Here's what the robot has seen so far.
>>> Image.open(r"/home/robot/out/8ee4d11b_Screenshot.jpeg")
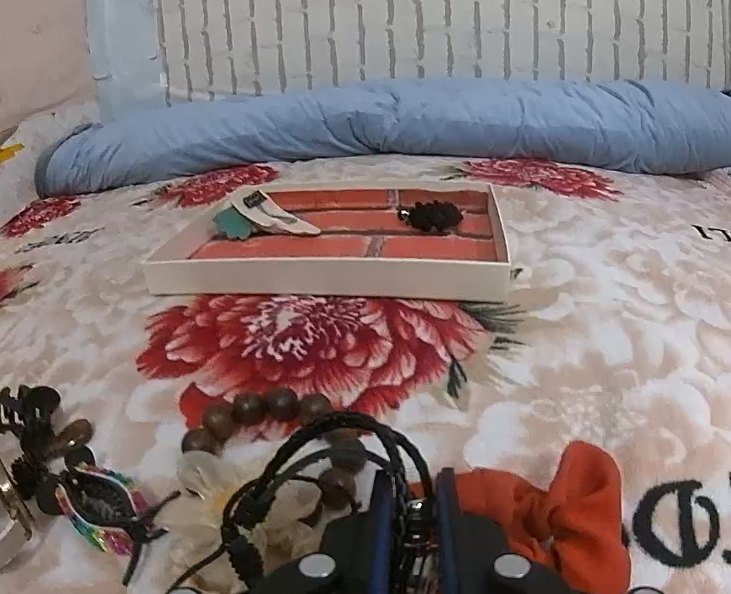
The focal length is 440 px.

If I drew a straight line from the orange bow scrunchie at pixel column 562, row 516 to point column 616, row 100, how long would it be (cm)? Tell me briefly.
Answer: 91.9 cm or so.
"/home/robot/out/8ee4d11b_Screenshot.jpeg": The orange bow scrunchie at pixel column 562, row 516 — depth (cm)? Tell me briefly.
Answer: About 12.8 cm.
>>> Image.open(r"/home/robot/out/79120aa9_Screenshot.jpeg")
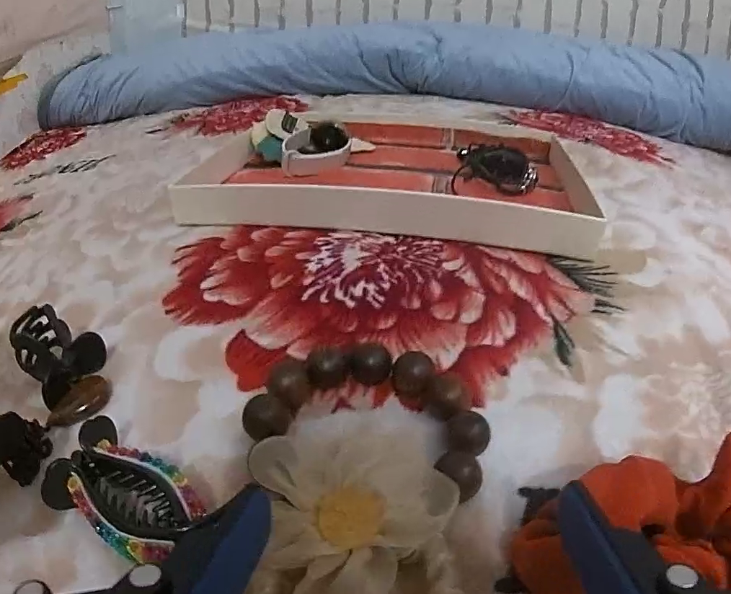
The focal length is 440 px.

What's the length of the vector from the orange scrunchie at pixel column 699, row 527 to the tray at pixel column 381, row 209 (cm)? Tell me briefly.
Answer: They're about 26.1 cm apart.
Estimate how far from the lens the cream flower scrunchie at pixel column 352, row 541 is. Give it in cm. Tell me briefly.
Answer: About 10.9 cm from the camera.
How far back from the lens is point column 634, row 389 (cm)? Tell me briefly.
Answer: It's roughly 18.8 cm from the lens.
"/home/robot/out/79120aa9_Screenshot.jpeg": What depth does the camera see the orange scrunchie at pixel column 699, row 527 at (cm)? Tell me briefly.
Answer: That's 10.0 cm.
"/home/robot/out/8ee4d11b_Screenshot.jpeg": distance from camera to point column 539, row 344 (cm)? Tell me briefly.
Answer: 28.6 cm from the camera.
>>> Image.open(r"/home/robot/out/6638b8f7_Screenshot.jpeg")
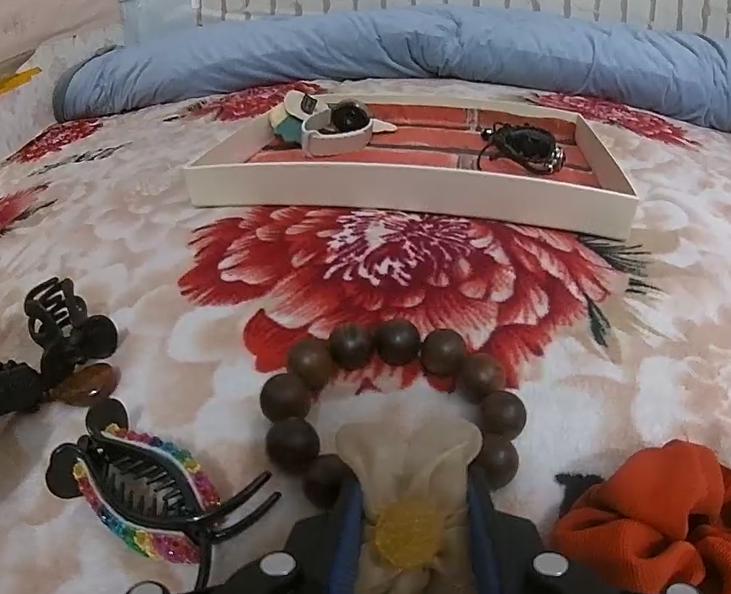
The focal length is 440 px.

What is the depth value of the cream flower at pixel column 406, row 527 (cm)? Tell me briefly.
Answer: About 9.5 cm.
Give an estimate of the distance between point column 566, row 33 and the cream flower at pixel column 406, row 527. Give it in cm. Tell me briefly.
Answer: That's roughly 89.2 cm.
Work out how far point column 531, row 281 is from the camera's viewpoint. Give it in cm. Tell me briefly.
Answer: The depth is 23.4 cm.
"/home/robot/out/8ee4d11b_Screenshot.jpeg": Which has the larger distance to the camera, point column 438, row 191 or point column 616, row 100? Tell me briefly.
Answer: I think point column 616, row 100.
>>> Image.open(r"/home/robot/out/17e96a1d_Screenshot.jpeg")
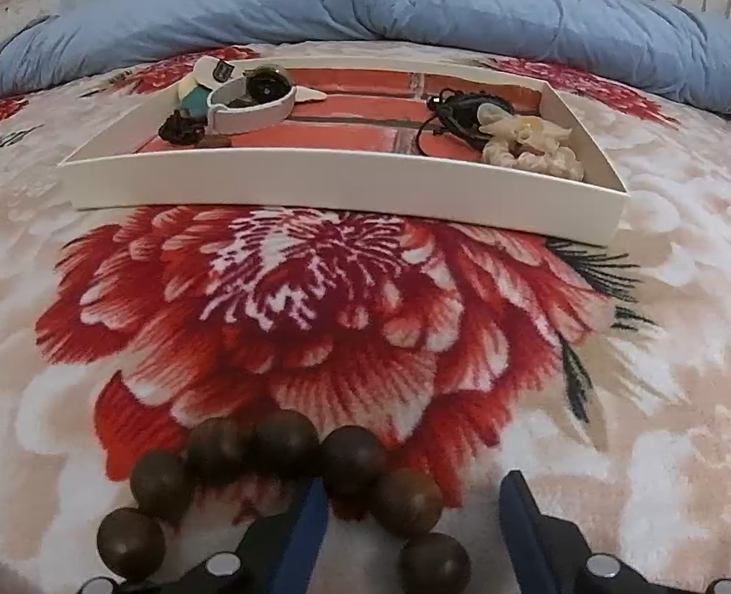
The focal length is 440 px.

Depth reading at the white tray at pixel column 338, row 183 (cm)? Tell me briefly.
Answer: About 21.5 cm.
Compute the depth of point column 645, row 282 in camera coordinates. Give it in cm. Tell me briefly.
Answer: 19.1 cm or so.
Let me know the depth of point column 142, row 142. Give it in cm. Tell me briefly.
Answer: I'd estimate 31.0 cm.
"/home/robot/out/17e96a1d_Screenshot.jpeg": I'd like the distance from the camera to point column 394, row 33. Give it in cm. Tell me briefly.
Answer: Roughly 64.3 cm.
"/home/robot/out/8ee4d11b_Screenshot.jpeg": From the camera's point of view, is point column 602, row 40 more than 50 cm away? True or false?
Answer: true
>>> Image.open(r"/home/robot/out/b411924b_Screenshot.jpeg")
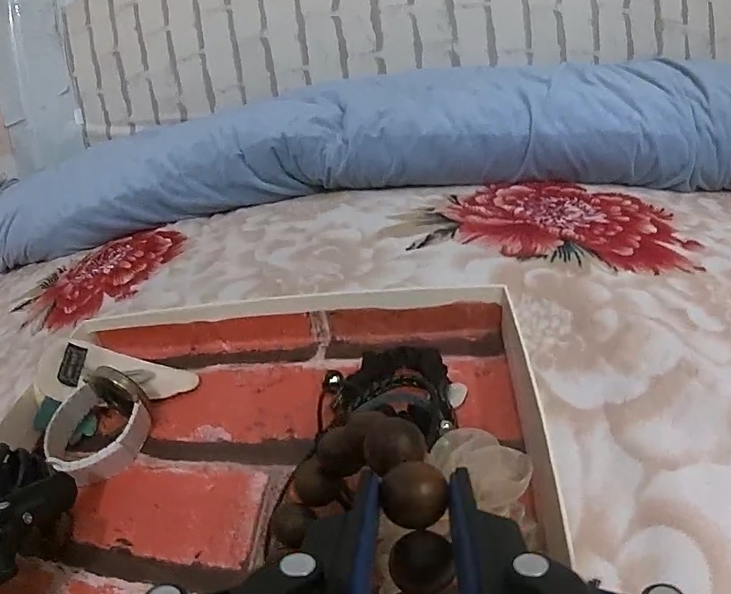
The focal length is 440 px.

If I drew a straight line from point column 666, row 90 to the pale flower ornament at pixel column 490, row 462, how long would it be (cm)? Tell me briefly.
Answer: That's roughly 63.7 cm.
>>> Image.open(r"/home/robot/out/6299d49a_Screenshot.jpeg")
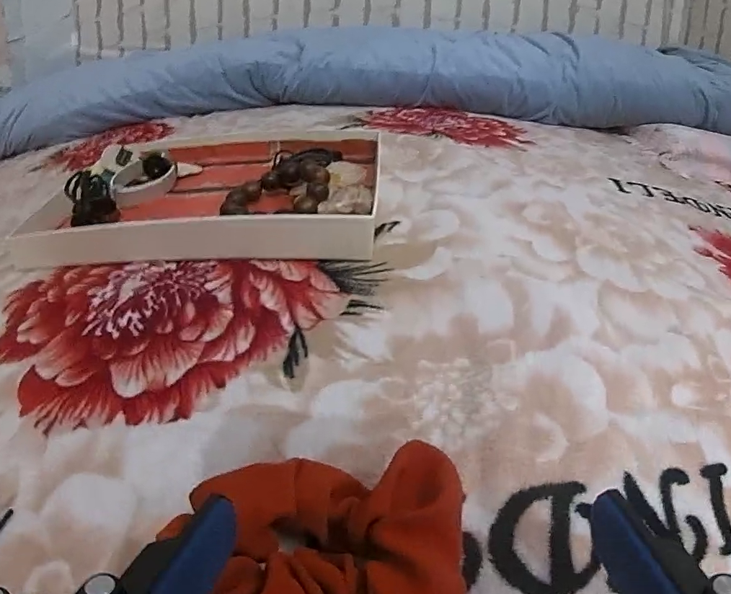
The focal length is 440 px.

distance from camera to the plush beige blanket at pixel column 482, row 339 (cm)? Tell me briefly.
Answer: I'd say 23.5 cm.
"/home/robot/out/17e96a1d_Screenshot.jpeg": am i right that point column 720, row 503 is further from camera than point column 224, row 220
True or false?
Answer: false
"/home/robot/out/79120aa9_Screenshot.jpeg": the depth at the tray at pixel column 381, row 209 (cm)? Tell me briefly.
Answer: Around 30.2 cm.
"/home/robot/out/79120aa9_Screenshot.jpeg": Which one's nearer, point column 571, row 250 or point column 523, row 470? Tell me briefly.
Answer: Point column 523, row 470 sits closer.
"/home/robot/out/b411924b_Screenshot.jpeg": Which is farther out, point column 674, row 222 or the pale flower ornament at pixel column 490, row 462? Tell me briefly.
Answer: My answer is point column 674, row 222.
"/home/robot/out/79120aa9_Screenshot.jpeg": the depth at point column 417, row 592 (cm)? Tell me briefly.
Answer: I'd say 10.9 cm.
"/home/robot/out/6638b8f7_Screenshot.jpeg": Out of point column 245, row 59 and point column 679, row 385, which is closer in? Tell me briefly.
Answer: point column 679, row 385
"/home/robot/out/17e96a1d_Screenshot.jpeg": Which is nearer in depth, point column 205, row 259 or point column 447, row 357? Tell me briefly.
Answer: Point column 447, row 357 is in front.
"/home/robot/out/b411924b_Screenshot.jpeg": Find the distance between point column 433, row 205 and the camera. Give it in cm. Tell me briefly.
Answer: The depth is 51.2 cm.
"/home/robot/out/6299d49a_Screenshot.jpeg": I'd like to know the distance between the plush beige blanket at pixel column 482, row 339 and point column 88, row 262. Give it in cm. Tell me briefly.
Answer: Around 30.3 cm.
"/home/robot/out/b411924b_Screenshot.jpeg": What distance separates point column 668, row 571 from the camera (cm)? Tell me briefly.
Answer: Roughly 11.8 cm.
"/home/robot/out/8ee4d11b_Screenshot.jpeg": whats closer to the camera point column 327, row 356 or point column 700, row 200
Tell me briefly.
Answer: It's point column 327, row 356.
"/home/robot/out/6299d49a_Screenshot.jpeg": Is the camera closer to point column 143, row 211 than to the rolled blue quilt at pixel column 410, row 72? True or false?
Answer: true
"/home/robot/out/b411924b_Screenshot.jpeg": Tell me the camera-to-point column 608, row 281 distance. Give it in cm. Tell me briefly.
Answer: It's about 29.6 cm away.
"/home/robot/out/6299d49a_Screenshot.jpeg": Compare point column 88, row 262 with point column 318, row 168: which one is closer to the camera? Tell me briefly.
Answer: Point column 88, row 262, it seems.
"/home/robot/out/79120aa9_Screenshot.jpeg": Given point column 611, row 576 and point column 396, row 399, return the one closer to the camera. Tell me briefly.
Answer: Looks like point column 611, row 576.
